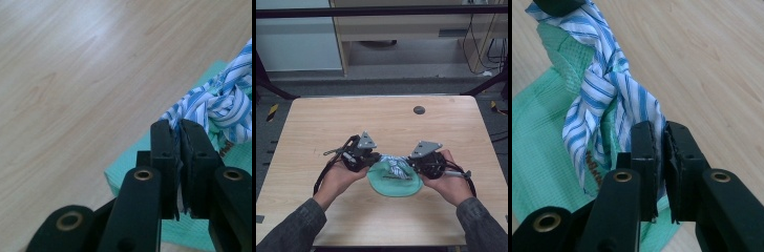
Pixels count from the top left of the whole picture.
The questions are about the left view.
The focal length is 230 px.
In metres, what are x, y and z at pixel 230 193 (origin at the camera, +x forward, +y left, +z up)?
(0.059, -0.028, -0.018)

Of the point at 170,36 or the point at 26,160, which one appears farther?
the point at 170,36

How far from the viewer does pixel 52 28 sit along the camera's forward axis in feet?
1.030

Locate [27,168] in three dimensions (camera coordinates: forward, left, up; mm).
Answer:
(225, 91, -40)

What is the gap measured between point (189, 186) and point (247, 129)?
76mm

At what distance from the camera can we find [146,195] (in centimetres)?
6.1

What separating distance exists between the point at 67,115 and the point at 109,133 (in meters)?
0.051

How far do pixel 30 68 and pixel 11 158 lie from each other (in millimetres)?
113

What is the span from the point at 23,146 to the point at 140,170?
197 mm

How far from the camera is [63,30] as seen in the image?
0.309 m

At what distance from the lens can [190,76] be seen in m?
0.242

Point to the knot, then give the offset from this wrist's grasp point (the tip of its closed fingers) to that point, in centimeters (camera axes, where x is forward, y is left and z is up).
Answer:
(230, 103), offset (0.3, -3.3, 1.9)

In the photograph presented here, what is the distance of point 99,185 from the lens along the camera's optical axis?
0.671ft

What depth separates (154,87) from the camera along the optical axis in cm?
24.3

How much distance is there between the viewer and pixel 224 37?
259 millimetres

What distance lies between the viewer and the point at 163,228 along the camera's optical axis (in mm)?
173

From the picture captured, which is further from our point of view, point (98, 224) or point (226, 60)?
point (226, 60)

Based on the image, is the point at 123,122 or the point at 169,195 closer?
the point at 169,195
